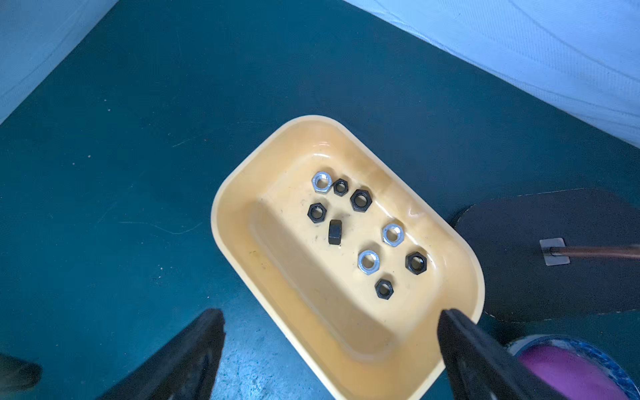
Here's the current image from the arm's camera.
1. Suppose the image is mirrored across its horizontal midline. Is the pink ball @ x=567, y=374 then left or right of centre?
right
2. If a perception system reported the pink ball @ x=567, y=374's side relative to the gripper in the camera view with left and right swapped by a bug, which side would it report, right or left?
left
